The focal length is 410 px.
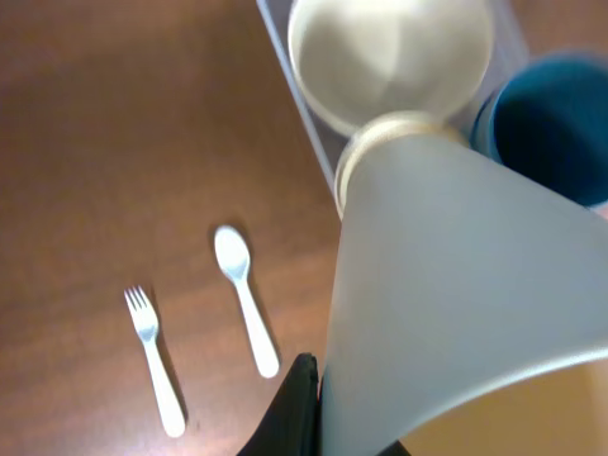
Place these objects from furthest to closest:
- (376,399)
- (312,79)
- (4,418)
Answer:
1. (4,418)
2. (312,79)
3. (376,399)

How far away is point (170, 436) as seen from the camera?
450 mm

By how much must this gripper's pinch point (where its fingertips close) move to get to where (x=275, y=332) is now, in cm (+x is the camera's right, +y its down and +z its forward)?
(-3.4, 7.7, 34.5)

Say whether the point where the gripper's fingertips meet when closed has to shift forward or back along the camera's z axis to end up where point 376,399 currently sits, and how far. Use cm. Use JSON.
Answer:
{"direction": "back", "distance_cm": 3.2}

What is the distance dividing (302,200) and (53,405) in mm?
352

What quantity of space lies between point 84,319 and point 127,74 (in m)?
0.270

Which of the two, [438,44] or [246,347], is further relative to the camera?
[246,347]

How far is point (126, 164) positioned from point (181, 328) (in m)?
0.187

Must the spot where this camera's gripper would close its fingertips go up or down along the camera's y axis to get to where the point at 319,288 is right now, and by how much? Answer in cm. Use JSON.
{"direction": "down", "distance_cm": 3.0}

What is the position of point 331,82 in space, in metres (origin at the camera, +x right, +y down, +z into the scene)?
(0.027, -0.141, 0.398)

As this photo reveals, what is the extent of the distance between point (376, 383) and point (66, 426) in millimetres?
514

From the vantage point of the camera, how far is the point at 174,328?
449 mm

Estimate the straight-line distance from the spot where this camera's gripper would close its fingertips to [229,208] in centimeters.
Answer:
36.3

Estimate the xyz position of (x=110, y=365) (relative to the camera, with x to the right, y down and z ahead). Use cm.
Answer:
(-20.9, 14.9, 45.5)

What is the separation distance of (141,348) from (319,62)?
1.148ft

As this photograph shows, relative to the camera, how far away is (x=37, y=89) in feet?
1.513

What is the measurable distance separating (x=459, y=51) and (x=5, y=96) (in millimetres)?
476

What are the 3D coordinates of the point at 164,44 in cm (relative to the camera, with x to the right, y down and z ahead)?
(-15.0, -19.7, 44.9)

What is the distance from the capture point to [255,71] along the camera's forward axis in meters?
0.441

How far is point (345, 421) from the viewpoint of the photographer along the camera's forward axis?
6.4 cm

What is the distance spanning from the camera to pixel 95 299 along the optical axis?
456 mm

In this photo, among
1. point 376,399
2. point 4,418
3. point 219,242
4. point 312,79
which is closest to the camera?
point 376,399

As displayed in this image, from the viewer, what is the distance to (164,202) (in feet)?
1.475

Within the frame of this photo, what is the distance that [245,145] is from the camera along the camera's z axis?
442 millimetres

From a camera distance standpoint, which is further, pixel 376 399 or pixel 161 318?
pixel 161 318

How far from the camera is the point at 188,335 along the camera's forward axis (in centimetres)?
44.8
